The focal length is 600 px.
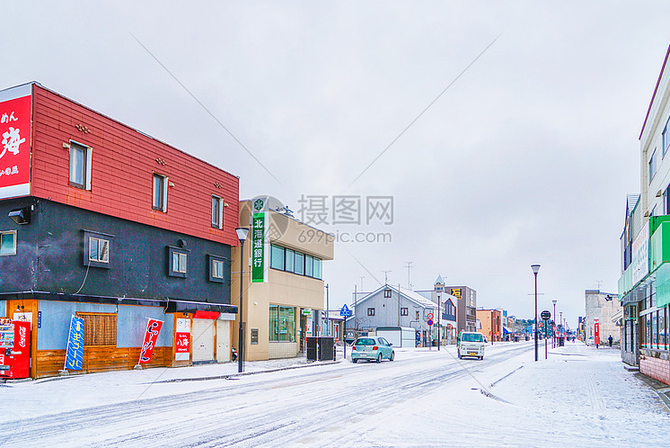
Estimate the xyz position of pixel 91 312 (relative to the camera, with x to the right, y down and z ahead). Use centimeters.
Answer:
(-914, 332, 2231)

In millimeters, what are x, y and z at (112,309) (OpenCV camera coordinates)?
(-8716, 3326, 23355)

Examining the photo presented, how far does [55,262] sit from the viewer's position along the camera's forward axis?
21.1m

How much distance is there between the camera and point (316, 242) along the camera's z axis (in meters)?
40.6

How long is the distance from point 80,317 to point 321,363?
14.2 metres

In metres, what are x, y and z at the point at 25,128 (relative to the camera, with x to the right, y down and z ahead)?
(-10.67, -3.30, 20.41)

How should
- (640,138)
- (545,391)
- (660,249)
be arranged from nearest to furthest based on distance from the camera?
(660,249)
(545,391)
(640,138)

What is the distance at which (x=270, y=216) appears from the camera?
33962 millimetres

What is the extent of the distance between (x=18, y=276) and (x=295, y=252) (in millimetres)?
19614

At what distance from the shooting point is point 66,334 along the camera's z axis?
21052mm

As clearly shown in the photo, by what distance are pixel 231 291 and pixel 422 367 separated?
11093mm

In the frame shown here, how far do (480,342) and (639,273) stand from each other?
23.7 metres

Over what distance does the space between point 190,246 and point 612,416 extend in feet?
68.8

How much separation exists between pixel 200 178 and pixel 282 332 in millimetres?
11213

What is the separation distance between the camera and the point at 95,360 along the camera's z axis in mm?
22267

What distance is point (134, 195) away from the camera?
25281 millimetres

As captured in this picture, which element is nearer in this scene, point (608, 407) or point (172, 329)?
point (608, 407)

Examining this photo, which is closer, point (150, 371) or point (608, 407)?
point (608, 407)

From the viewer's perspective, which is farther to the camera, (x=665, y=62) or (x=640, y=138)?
(x=640, y=138)

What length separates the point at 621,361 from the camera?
41.6m

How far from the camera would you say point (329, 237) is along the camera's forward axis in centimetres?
4274

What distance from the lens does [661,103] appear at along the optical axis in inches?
894

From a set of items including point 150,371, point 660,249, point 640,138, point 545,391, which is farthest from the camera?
point 640,138
